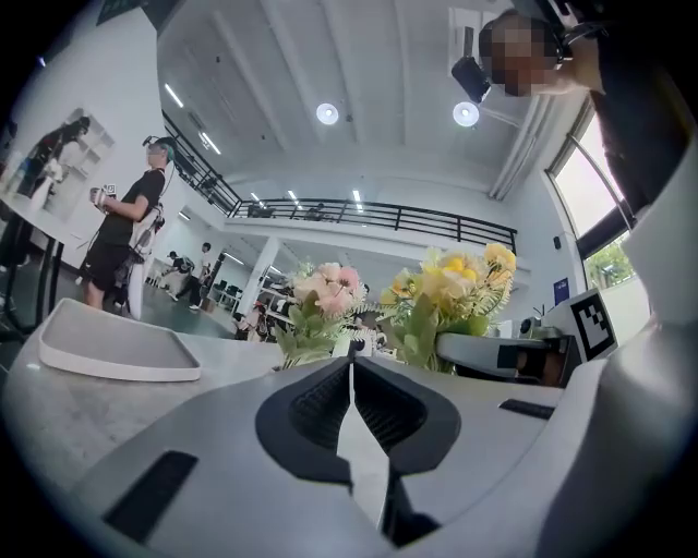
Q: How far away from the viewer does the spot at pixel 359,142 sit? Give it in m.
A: 3.92 m
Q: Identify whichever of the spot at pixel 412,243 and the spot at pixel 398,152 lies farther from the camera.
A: The spot at pixel 398,152
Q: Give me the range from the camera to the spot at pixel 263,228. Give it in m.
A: 3.38 m
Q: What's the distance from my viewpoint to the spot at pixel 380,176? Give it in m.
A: 3.67 m
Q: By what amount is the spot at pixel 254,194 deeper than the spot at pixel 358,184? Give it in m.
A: 1.18 m
